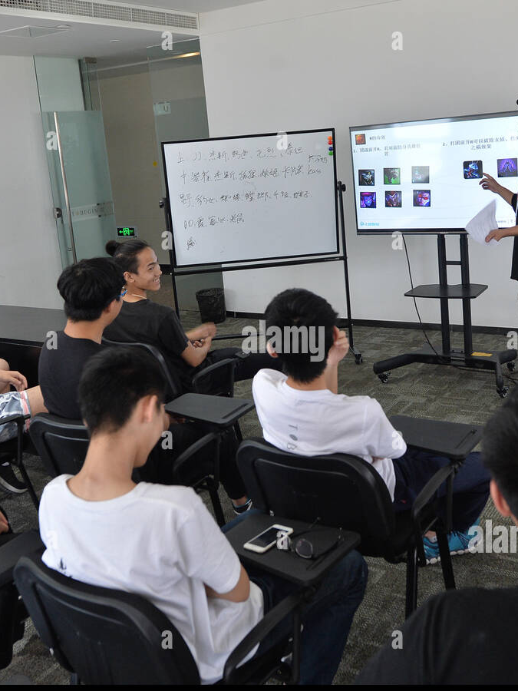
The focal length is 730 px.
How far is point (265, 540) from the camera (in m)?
1.723
